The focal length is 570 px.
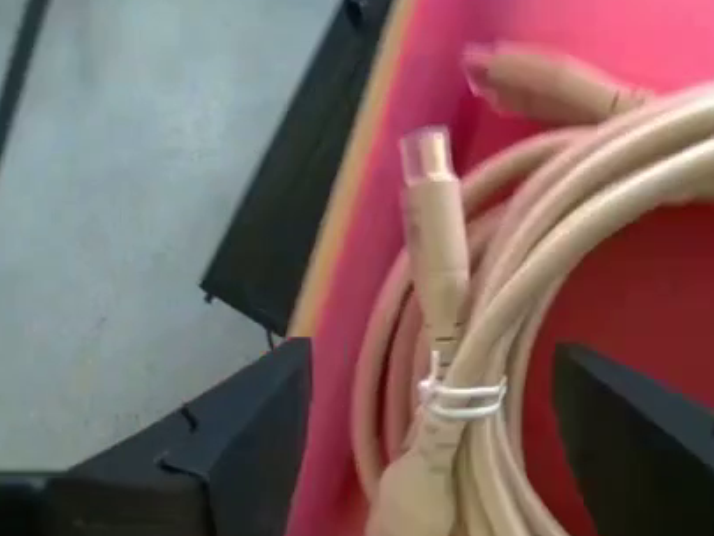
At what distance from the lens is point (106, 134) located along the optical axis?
1320mm

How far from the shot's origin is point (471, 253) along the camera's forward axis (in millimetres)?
137

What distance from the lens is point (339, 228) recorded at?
135 millimetres

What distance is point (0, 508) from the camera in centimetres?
3.6

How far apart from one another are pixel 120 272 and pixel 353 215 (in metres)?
1.25

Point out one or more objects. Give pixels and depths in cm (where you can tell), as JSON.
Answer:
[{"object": "cable", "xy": [515, 330]}, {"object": "pink floor", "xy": [654, 277], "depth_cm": 16.1}]

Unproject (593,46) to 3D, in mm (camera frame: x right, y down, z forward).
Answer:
(76, -71, 179)

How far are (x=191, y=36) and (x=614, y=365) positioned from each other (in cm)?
135.6

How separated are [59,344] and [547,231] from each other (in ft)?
4.61

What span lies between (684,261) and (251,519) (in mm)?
141

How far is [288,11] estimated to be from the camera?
1.20 metres

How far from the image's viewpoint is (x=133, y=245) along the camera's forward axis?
1272 mm

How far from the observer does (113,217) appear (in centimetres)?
129.5

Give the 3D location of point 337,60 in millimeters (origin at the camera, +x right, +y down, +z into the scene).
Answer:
(-19, -214, 589)

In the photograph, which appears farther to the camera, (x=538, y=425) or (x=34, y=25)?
(x=34, y=25)

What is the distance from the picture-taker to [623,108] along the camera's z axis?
0.14 metres

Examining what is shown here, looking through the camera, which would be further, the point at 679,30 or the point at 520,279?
the point at 679,30
